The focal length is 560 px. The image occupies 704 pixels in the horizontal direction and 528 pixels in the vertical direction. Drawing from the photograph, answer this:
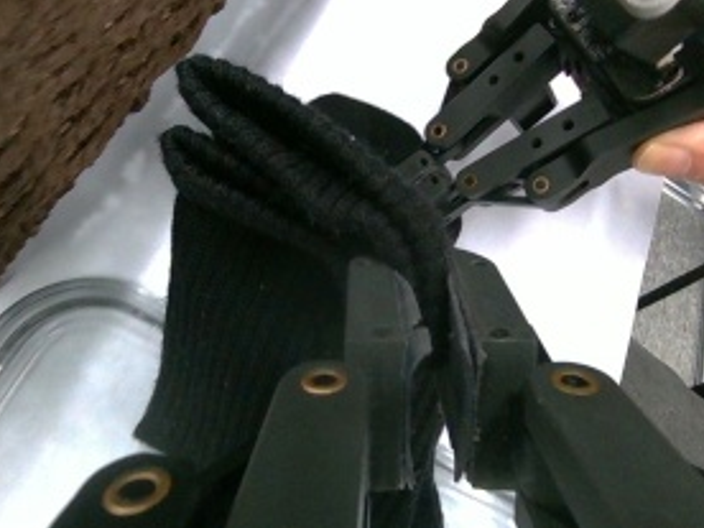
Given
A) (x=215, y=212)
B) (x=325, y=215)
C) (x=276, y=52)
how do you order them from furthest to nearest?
(x=276, y=52)
(x=215, y=212)
(x=325, y=215)

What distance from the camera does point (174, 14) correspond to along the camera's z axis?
182 millimetres

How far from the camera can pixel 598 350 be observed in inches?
9.24

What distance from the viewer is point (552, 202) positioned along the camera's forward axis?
0.168 meters

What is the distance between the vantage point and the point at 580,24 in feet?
0.503

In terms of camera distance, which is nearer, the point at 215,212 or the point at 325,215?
the point at 325,215

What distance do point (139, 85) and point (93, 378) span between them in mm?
94

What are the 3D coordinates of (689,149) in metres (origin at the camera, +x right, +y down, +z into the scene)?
(0.091, -0.031, 0.146)

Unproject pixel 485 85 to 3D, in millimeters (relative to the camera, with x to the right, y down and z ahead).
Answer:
(43, -57, 175)

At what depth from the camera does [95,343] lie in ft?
0.550

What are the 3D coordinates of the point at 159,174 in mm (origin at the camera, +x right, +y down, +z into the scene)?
(-66, -31, 191)

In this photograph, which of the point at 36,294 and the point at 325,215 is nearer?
the point at 325,215

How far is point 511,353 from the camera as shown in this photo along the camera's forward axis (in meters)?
0.074

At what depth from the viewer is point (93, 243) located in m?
0.177

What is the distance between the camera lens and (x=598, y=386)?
0.068 m

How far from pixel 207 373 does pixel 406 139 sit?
108 millimetres

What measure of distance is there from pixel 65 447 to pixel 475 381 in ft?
0.432

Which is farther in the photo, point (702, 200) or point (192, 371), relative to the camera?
point (702, 200)

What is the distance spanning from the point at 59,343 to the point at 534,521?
14.4 cm

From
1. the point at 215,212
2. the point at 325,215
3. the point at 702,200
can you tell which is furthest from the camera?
the point at 702,200

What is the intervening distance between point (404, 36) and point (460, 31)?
0.108 feet

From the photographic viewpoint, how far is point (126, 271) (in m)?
0.178

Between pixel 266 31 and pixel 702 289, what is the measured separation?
1236mm
